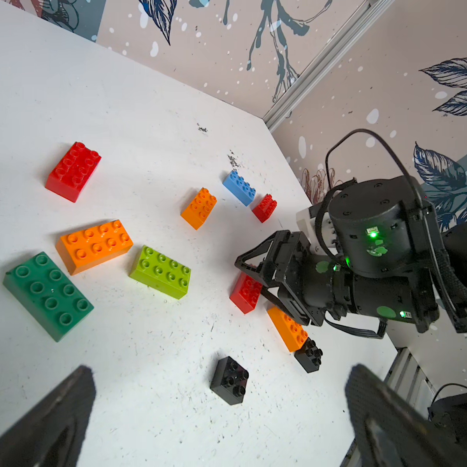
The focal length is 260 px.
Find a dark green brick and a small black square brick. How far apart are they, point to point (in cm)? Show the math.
Dark green brick: pixel (35, 281), depth ≈ 21.0 cm
Small black square brick: pixel (230, 376), depth ≈ 27.4 cm
Offset in the image plane ≈ 19.1 cm
Depth offset = 27.4 - 21.0 = 6.4 cm
Distance = √(offset in the image plane² + depth offset²) = √(19.1² + 6.4²) = 20.1 cm
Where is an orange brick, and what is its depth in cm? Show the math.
Pixel: (90, 247)
Edge pixels: (87, 228), (102, 262)
Size in the image = √((102 - 87)² + (262 - 228)²) = 37 px
Actual size ≈ 3.5 cm
Depth = focal length · actual size / size in the image = 260 · 3.5 / 37 = 24.6 cm
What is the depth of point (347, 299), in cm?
26.1
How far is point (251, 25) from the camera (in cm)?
61.1
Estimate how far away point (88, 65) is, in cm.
42.3
